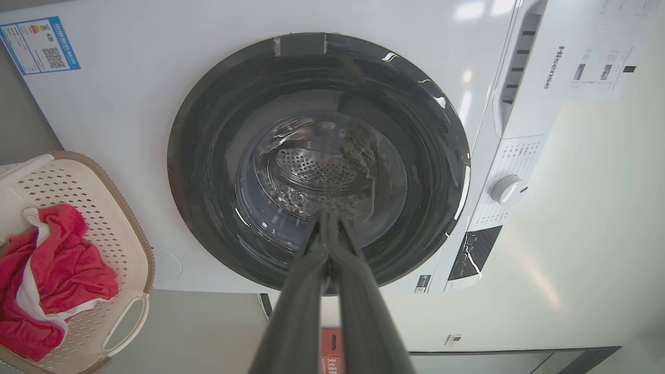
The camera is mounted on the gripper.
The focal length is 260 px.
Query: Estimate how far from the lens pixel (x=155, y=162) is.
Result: 45.1 centimeters from the camera.
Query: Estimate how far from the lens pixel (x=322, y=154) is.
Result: 48.6 centimeters from the camera.
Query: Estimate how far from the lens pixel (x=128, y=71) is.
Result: 37.3 centimeters from the camera.
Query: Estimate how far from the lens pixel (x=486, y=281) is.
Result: 69.4 centimeters from the camera.
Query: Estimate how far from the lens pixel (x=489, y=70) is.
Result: 36.3 centimeters from the camera.
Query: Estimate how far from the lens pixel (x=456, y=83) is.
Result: 37.3 centimeters from the camera.
